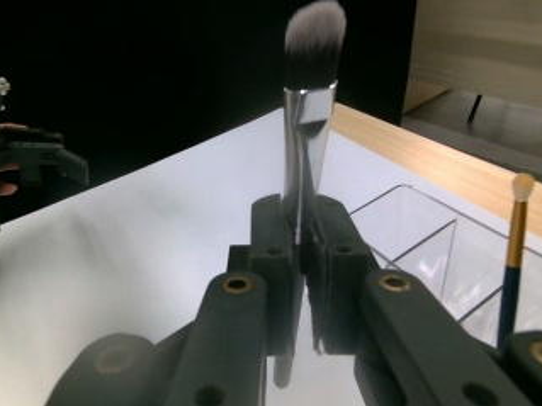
Input: what depth is pixel (x=321, y=298) at
I need it in mm.
Output: 81 millimetres
Input: Measure how far pixel (x=364, y=340) and pixel (x=313, y=216) are from each other. I need it in mm.
Output: 31 millimetres
Input: How far into the scene is the makeup brush @ (x=308, y=128), counting from the camera (mm)?
Output: 81 millimetres
